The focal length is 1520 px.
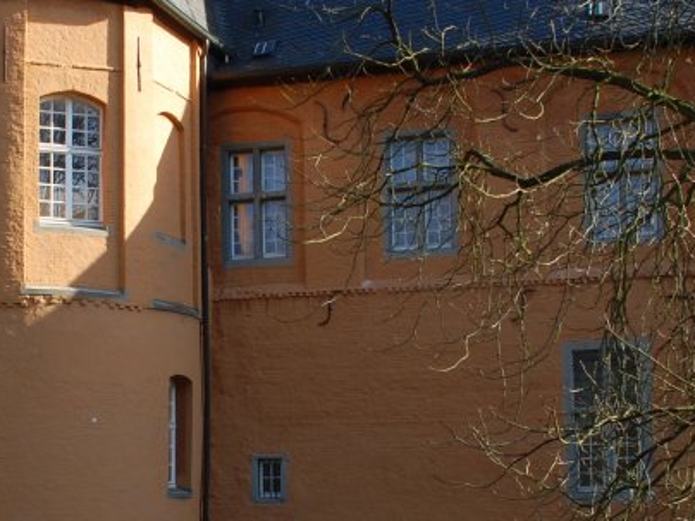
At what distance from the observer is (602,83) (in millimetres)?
7747

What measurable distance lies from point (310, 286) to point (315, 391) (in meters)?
1.17

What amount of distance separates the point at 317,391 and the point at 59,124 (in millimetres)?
4092

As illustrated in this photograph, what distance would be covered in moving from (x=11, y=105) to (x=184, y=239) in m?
2.60

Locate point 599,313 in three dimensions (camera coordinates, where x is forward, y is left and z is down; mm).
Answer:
(16096, -2562, 561)

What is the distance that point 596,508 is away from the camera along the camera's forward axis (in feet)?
23.3

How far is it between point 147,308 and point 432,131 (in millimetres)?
8772

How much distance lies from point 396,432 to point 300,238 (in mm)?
2462

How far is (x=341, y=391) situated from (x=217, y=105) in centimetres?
366

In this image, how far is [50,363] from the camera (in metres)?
15.0

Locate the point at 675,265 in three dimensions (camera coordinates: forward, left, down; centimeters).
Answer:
(730, -150, 3)

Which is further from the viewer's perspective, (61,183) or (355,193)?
(61,183)

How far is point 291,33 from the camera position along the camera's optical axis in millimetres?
17723

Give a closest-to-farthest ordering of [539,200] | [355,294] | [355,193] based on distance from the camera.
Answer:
1. [355,193]
2. [539,200]
3. [355,294]

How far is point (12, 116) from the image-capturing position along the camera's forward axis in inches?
600

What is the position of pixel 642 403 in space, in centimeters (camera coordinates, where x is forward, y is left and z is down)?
(880, -164, 81)

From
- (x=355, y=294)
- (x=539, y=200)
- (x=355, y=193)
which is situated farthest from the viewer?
(x=355, y=294)

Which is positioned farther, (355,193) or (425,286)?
(425,286)

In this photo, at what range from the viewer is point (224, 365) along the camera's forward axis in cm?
1721

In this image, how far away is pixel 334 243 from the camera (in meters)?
16.8

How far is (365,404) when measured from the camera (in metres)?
16.7

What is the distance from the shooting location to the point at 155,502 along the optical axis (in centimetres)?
1566
